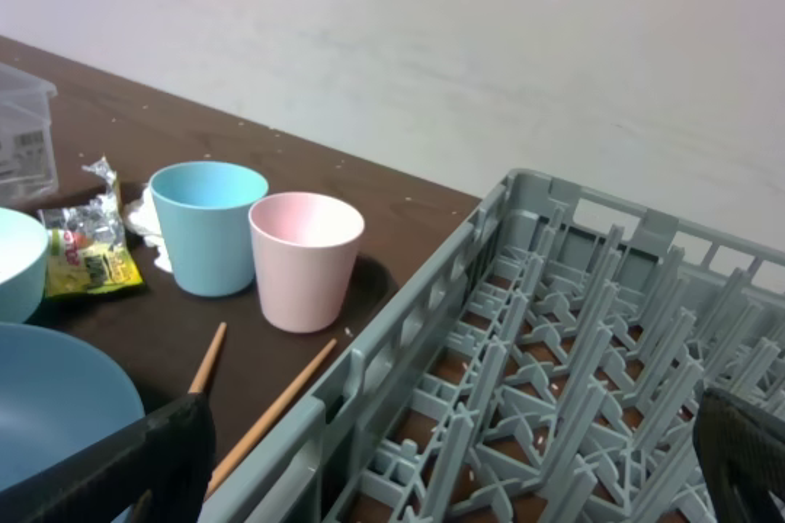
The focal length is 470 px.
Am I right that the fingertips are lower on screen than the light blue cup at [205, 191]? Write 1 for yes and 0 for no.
1

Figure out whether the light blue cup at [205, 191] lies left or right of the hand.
left

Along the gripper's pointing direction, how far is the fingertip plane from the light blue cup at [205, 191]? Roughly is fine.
27 centimeters

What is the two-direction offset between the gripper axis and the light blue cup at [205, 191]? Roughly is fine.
19 centimeters to the left, 3 centimeters down

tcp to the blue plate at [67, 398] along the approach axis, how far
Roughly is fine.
11 centimeters

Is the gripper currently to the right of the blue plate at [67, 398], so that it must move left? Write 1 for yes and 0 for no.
1

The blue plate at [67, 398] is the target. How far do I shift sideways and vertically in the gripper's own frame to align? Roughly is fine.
19 centimeters to the left, 9 centimeters down

